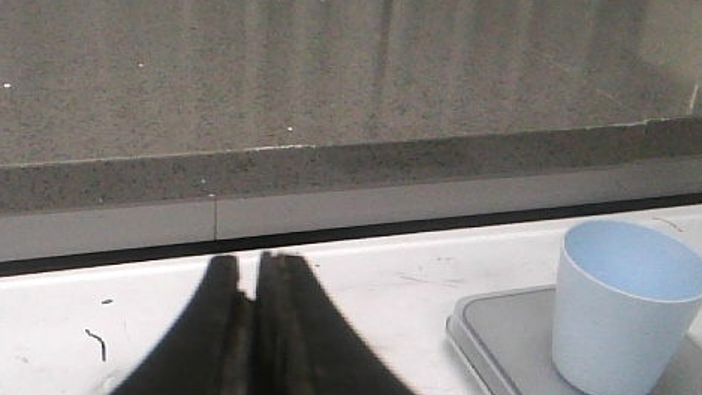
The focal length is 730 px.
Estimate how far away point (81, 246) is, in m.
0.576
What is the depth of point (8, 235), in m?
0.556
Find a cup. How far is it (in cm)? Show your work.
Position in the image: (611, 346)
Edge pixels: (573, 384), (653, 230)
Apparent span = sqrt((653 - 573)^2 + (384 - 230)^2) = 174 px
Actual span ≈ 10.0 cm
Depth = focal length * actual span / apparent span = 730 * 10.0 / 174 = 42.0 cm
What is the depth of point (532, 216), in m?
0.665
